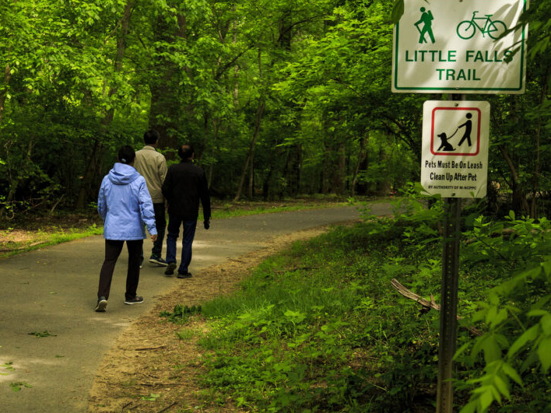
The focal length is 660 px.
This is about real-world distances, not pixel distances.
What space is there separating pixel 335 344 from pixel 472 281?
10.6 feet

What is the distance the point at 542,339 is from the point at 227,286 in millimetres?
8055

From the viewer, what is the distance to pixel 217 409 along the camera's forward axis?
17.0ft

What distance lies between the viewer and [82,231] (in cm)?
1579

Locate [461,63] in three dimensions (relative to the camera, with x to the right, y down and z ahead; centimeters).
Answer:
(107, -83, 393)

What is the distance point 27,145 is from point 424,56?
14.1m

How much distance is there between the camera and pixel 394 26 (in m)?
3.90

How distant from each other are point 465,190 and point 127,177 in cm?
514

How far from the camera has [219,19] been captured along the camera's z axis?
2385cm

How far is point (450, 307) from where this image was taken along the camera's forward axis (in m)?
4.07

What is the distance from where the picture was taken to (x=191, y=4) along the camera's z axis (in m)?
17.0

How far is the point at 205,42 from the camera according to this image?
720 inches

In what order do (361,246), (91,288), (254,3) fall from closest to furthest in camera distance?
(91,288), (361,246), (254,3)

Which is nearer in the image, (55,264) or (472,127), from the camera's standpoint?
(472,127)

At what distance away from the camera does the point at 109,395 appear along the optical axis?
5431mm

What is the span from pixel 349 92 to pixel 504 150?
3.01m

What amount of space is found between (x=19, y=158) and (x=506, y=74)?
13883mm

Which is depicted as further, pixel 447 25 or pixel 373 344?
pixel 373 344

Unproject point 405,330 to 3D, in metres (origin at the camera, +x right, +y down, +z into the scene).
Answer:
(1.18, 1.13, 6.24)

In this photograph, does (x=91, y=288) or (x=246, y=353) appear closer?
(x=246, y=353)

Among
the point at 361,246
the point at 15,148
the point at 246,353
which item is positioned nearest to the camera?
the point at 246,353

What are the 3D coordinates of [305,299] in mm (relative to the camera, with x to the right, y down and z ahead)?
(346, 1094, 7939)

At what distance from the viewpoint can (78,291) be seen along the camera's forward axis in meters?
9.11
